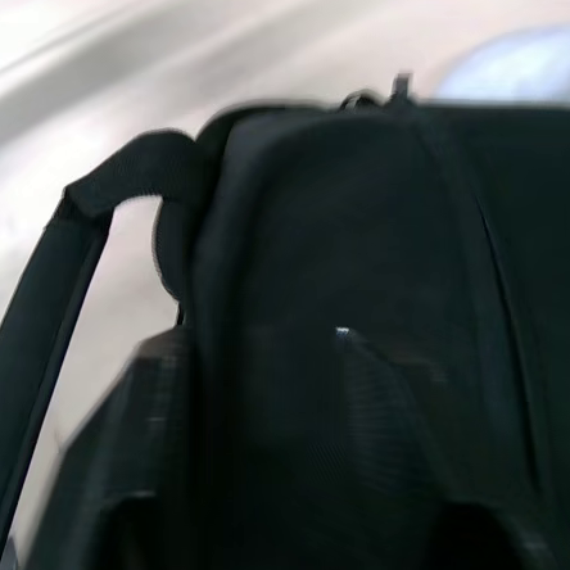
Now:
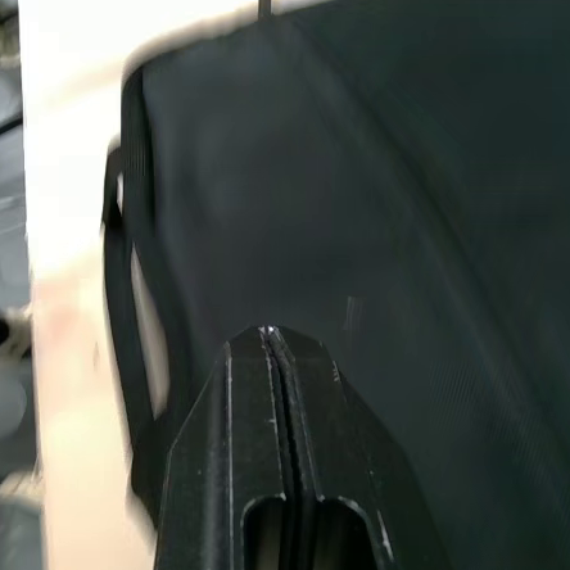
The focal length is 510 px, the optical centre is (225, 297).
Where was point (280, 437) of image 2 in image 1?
on the gripper
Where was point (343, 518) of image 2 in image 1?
on the gripper
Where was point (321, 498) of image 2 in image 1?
on the gripper
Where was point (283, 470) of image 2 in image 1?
on the gripper
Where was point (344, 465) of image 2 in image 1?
on the gripper
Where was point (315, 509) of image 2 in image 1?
on the gripper
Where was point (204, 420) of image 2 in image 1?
on the gripper
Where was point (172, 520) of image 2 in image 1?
on the gripper
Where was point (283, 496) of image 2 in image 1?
on the gripper
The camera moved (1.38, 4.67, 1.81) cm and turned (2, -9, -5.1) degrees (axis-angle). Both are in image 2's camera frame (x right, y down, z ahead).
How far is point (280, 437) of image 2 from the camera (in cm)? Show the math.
Match in image 1: it moves with the camera, so can't triangulate
Depth by eye ≈ 6.4 cm
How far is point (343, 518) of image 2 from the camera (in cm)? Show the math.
Match in image 1: it moves with the camera, so can't triangulate
Depth by eye ≈ 5.8 cm
